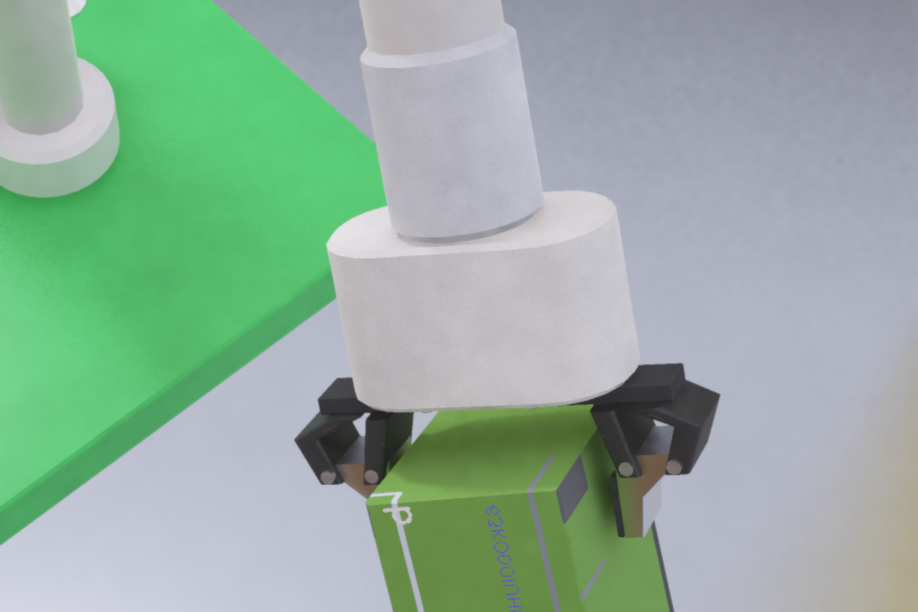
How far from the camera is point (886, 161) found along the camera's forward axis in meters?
2.513

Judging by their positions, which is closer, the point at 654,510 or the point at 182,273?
the point at 654,510

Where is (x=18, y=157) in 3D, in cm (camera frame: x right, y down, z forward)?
(-21.5, -7.3, 131.2)

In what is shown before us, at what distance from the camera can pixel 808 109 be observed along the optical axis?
2.547m

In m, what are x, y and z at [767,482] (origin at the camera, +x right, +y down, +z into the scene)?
(0.265, 0.152, 2.314)

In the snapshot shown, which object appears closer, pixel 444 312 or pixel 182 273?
pixel 444 312

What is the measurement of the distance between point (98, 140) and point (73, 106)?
0.021 m

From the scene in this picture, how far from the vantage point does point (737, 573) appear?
226.3cm

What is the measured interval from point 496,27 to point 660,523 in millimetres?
1537

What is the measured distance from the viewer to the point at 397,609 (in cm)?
82.5

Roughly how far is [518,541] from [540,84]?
178.3 cm

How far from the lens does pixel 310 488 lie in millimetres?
2307

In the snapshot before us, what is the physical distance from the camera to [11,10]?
124.1 cm

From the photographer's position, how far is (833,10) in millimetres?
2617

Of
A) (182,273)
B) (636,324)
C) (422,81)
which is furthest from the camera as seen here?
(636,324)

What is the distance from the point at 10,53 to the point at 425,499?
532 millimetres

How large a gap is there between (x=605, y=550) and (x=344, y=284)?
0.115 metres

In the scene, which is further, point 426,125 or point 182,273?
point 182,273

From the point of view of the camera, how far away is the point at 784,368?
2380mm

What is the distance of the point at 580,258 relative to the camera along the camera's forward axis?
2.584 feet

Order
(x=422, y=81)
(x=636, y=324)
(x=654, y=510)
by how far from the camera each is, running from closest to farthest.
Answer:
(x=422, y=81)
(x=654, y=510)
(x=636, y=324)

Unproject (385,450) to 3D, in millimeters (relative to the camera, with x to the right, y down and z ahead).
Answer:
(-23, 45, 836)

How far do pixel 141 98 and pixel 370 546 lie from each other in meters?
0.955
